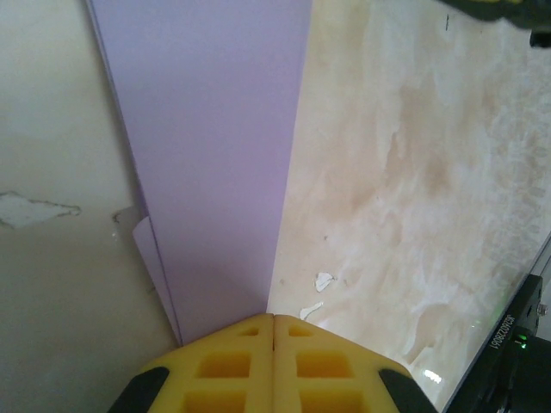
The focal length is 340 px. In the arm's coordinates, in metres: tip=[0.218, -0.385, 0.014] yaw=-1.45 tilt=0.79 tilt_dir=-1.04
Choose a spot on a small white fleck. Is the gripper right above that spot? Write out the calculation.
Small white fleck: pixel (305, 311)
Where the gripper would land: (265, 328)
Gap right in the image ~ 0.016 m
Gap up in the image ~ 0.000 m
Image right, in the arm's axes = (cos(yaw), sin(yaw)) = (cos(-1.45), sin(-1.45)) = (0.121, -0.993)
Image up, in the arm's axes = (-sin(yaw), cos(yaw)) = (0.993, 0.121)
Move = gap right * image right + gap up * image up = 0.016 * (0.121, -0.993) + 0.000 * (0.993, 0.121) = (0.002, -0.016) m
New position = tip + move = (0.218, -0.385) + (0.002, -0.016) = (0.220, -0.401) m
Length of the move = sqrt(0.002**2 + (-0.016)**2) = 0.016 m
Lined up (within 0.02 m)? 0.016 < 0.02, so yes
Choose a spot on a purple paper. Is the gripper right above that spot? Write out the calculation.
Purple paper: pixel (205, 73)
Where the gripper would land: (265, 328)
Gap right in the image ~ -0.022 m
Gap up in the image ~ 0.064 m
Image right, in the arm's axes = (cos(yaw), sin(yaw)) = (cos(-1.45), sin(-1.45)) = (0.121, -0.993)
Image up, in the arm's axes = (-sin(yaw), cos(yaw)) = (0.993, 0.121)
Move = gap right * image right + gap up * image up = -0.022 * (0.121, -0.993) + 0.064 * (0.993, 0.121) = (0.061, 0.030) m
New position = tip + move = (0.218, -0.385) + (0.061, 0.030) = (0.279, -0.355) m
Length of the move = sqrt(0.061**2 + 0.030**2) = 0.068 m
Lined up (within 0.02 m)? 0.068 >= 0.02, so no
